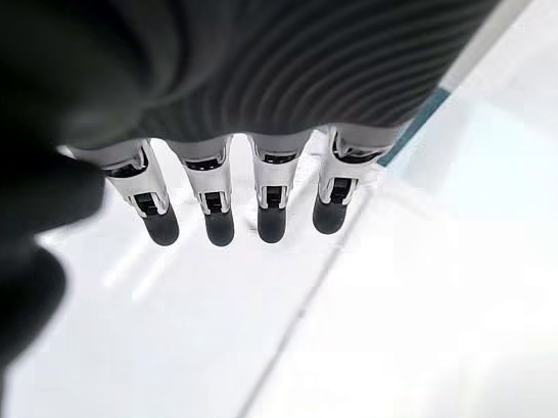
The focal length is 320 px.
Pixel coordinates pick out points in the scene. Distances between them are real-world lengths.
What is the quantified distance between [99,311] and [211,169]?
21.39 inches

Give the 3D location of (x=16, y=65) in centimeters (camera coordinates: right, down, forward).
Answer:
(-3.7, -2.0, 4.3)

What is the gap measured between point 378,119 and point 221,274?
1.830 ft

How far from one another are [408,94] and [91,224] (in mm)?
625

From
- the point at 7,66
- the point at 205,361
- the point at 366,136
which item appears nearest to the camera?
the point at 7,66

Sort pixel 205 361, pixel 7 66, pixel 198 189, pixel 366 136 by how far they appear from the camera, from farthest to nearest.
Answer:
pixel 205 361 → pixel 198 189 → pixel 366 136 → pixel 7 66

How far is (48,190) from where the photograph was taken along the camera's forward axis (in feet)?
0.187

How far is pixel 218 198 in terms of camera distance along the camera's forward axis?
0.139m

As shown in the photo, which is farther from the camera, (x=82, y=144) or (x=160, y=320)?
(x=160, y=320)

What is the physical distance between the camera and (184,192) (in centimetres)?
61.5

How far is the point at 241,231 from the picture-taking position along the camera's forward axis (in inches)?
24.87

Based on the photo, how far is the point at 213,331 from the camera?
56.6 cm

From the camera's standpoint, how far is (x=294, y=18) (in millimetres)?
54

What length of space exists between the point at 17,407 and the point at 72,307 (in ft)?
0.540

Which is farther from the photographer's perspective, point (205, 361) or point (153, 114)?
point (205, 361)

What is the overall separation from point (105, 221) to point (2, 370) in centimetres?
58.7

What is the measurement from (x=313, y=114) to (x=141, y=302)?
0.574m

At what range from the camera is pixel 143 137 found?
0.249 feet

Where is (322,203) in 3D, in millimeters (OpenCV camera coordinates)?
(18, -2, 140)

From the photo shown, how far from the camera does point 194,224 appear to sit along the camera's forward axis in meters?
0.616

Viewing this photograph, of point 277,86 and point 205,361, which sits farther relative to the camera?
point 205,361

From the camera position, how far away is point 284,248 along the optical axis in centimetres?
63.7

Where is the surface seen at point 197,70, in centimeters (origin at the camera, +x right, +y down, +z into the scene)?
(-1.4, -2.4, 5.7)
